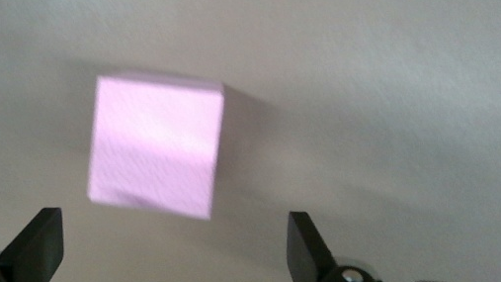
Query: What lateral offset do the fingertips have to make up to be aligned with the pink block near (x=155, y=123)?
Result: 1.0 centimeters to the left
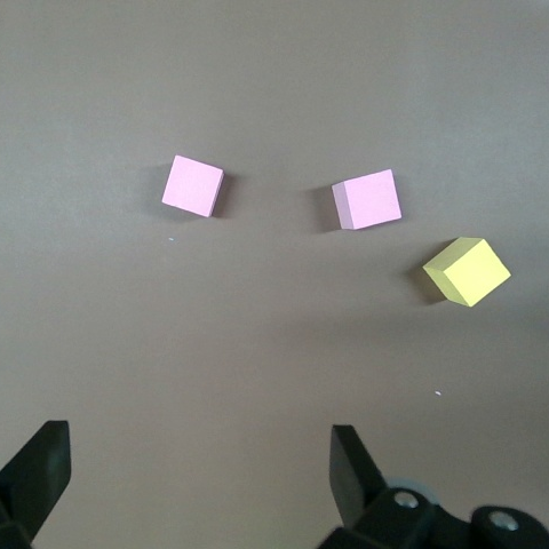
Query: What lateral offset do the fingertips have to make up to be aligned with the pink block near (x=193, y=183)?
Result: 3.3 centimeters to the left
